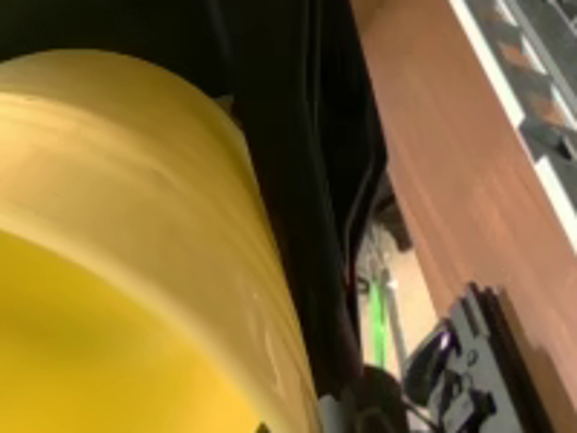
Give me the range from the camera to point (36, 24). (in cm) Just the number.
15.3
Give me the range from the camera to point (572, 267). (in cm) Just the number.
54.4
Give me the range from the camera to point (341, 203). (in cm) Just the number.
14.6
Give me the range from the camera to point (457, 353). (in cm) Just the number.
59.6
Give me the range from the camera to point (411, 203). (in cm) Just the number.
74.0
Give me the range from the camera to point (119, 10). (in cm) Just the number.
15.2
